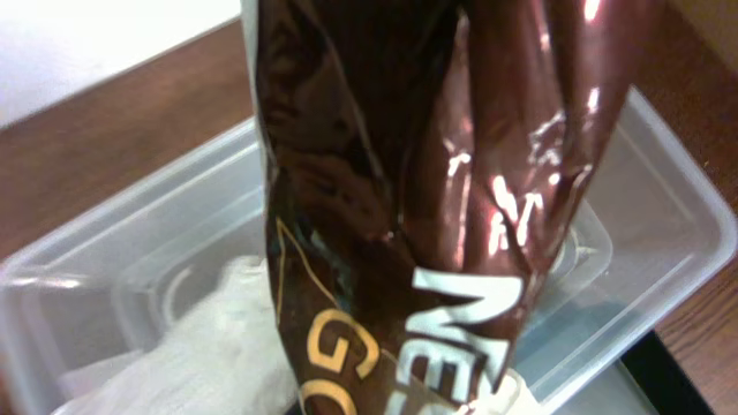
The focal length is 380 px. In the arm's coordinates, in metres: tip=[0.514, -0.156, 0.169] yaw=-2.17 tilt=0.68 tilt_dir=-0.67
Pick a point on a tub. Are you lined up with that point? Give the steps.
Tub: pixel (657, 231)
Spot straight below the gripper: (350, 317)
Offset right in the image ≈ 0.245 m
Offset up in the image ≈ 0.068 m
Image right, in the arm's axes = (cos(yaw), sin(yaw)) = (cos(-2.17), sin(-2.17)) = (-0.564, -0.826)
Image up, in the arm's axes = (-sin(yaw), cos(yaw)) = (0.826, -0.564)
Move = offset right * image right + offset up * image up = 0.245 * (-0.564, -0.826) + 0.068 * (0.826, -0.564) = (-0.082, -0.241) m
Goal = tip + move = (0.514, -0.156) + (-0.082, -0.241) = (0.432, -0.397) m
Distance to move = sqrt((-0.082)^2 + (-0.241)^2) = 0.255 m
Lined up (within 0.02 m)? 0.255 >= 0.02, so no
